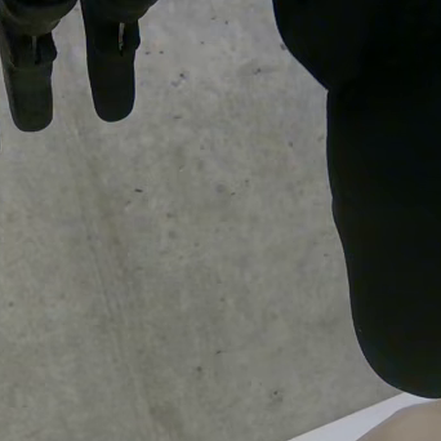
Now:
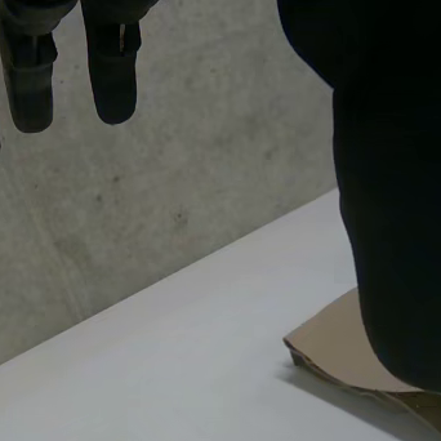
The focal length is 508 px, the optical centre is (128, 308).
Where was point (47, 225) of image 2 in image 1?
[145, 390]
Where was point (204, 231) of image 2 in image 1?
[298, 410]
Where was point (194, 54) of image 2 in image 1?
[308, 240]
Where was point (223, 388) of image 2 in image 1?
out of view
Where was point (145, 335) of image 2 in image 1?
out of view
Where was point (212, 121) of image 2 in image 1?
[318, 303]
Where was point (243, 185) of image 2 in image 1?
[343, 367]
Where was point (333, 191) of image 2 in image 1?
hidden
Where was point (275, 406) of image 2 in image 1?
out of view
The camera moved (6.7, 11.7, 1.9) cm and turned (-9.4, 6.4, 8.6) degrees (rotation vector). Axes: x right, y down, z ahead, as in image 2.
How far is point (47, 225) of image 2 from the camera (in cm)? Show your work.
Same point in image 1: (145, 390)
Lens distortion: small
Corrected for the turn = (145, 390) rotated by (9.4, -6.4, -8.6) degrees = (94, 307)
Parallax in y = 307 - 225 = 82 px
Pixels from centre = 307 - 308 = -1 px
Depth = (focal length * move down - pixels from centre * move ahead) / parallax = (508 * 11.7 - (-1) * 1.9) / 82 = (5943.6 - (-1.9)) / 82 = 5945.5 / 82 = 72.5 cm
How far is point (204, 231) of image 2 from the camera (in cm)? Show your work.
Same point in image 1: (298, 410)
Lens distortion: small
Corrected for the turn = (298, 410) rotated by (9.4, -6.4, -8.6) degrees = (241, 303)
Parallax in y = 303 - 231 = 72 px
Pixels from centre = 303 - 308 = -5 px
Depth = (focal length * move down - pixels from centre * move ahead) / parallax = (508 * 11.7 - (-5) * 1.9) / 72 = (5943.6 - (-9.5)) / 72 = 5953.1 / 72 = 82.7 cm
